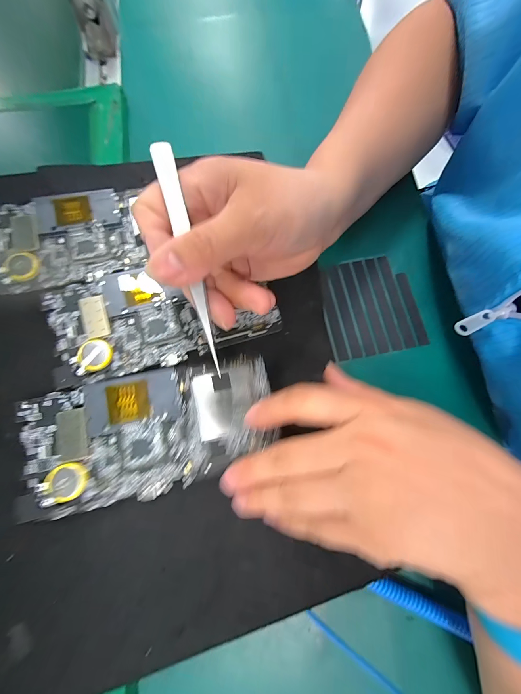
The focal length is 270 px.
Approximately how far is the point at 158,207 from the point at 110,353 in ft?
0.325

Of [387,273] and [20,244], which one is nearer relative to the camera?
[20,244]

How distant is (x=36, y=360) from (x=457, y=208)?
13.03 inches

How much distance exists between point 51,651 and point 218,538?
97mm

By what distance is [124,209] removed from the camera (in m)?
0.215

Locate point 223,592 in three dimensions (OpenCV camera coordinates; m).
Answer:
(-0.022, 0.146, 0.161)

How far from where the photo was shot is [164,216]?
0.144 m

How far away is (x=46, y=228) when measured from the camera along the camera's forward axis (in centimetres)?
19.6

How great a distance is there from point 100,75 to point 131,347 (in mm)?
357

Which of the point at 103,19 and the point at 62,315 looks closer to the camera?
the point at 62,315

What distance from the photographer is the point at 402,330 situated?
245 millimetres

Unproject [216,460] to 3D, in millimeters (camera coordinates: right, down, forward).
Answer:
(-28, 74, 176)

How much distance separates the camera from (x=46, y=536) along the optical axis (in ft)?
0.509

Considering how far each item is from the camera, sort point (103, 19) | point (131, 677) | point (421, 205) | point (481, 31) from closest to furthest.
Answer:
point (131, 677) < point (481, 31) < point (421, 205) < point (103, 19)

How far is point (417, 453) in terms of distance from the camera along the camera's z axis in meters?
0.122

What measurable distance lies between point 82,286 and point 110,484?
5.27 inches

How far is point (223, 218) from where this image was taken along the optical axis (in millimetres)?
135

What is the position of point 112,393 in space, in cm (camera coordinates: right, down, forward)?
(-9.5, 3.0, 17.4)

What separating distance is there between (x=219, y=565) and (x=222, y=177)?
0.723ft

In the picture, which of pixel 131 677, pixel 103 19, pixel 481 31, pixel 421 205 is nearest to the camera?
pixel 131 677

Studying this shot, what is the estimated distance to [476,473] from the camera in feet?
0.390

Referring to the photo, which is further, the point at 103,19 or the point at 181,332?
the point at 103,19

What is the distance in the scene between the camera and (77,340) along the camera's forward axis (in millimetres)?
181
